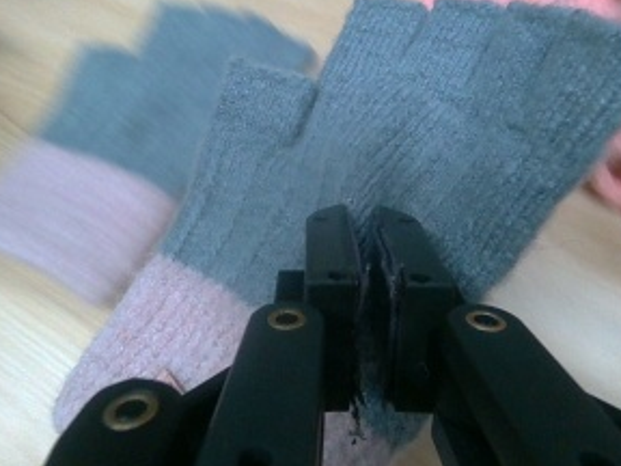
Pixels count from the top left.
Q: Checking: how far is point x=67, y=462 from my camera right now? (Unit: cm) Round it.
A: 5cm, roughly.
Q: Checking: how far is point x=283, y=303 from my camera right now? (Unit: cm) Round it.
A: 8cm, roughly.
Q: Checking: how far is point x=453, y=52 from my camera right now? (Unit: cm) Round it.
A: 12cm, roughly.
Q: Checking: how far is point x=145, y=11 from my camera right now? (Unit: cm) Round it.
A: 25cm, roughly.
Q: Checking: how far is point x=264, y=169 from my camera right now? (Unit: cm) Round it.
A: 13cm, roughly.
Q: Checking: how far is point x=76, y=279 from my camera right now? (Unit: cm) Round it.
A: 17cm, roughly.
